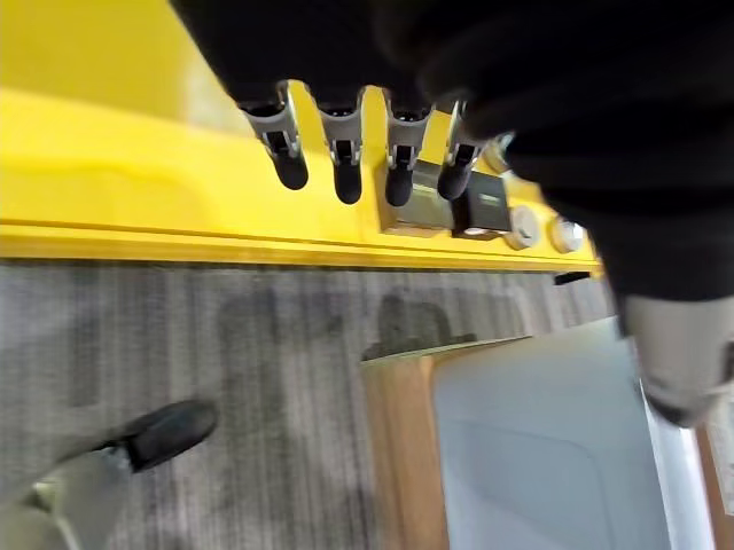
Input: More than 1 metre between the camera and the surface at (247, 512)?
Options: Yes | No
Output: No
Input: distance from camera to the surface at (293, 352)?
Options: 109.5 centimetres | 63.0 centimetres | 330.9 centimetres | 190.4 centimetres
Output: 63.0 centimetres
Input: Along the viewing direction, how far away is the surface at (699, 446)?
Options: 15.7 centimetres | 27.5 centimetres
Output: 27.5 centimetres
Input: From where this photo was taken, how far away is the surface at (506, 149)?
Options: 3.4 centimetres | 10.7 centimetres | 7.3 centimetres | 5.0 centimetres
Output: 7.3 centimetres
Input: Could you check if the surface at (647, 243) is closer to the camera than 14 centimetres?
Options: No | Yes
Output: Yes
